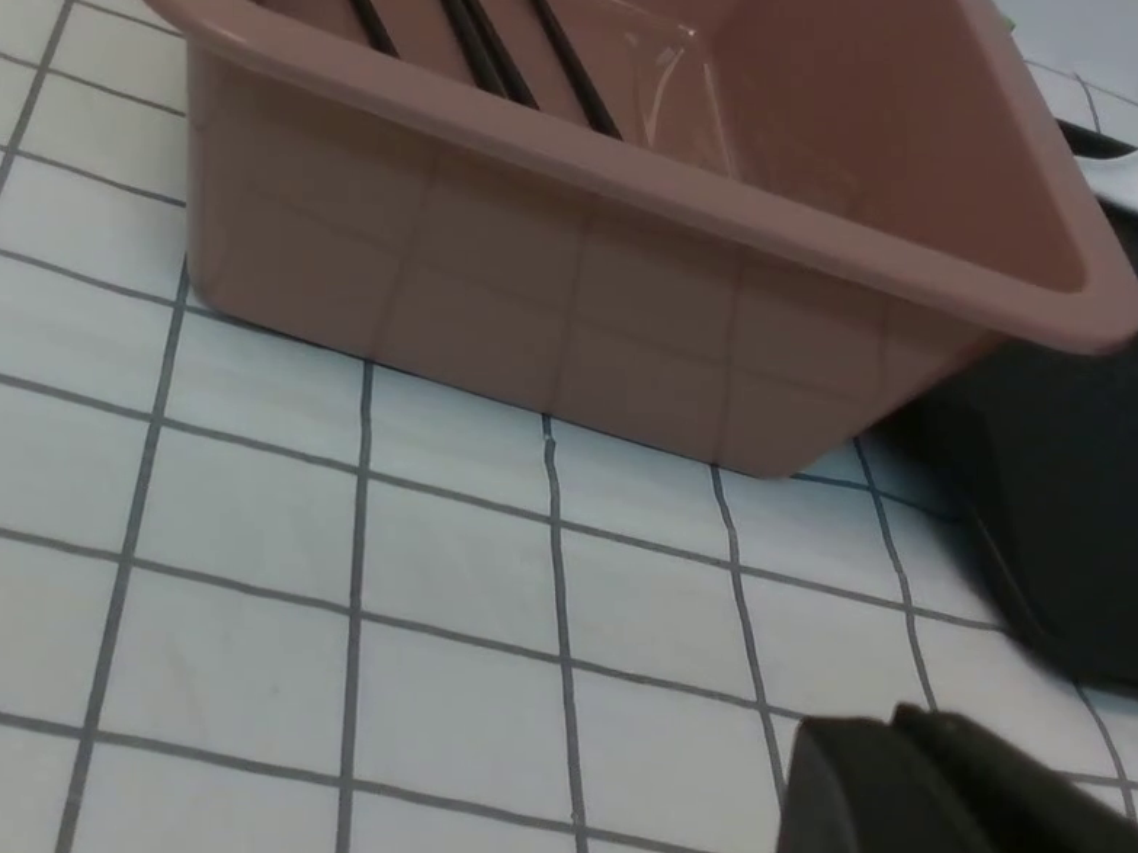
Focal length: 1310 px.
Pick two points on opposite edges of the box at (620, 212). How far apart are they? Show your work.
True size ≈ 21.3 cm
Edges: (188, 212), (1102, 212)
Size in the image = 1102 − 188 = 914 px
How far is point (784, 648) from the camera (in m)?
0.307
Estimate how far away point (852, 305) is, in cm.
28.0
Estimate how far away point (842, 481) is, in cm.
35.6
